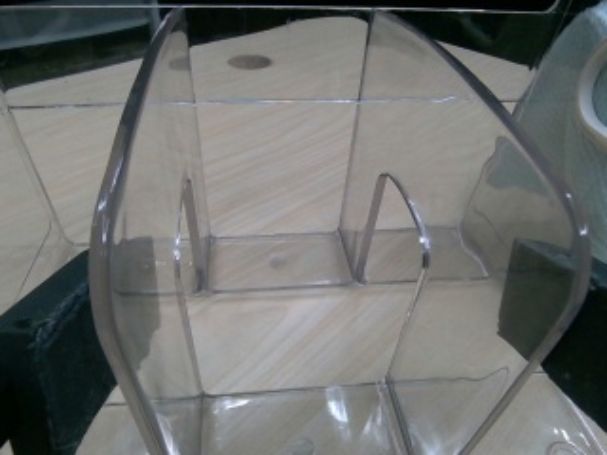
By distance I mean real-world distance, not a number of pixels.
point (340, 228) distance from point (114, 429) - 15.7 cm
camera-to-point (289, 285) distance - 22.3 cm
point (340, 228) z-depth - 25.5 cm
range point (391, 370) to point (289, 285) - 7.0 cm
closer to viewer point (319, 345) vs point (408, 416) - point (408, 416)
lens-to-point (367, 330) distance - 20.3 cm
measured depth of point (391, 370) - 18.2 cm
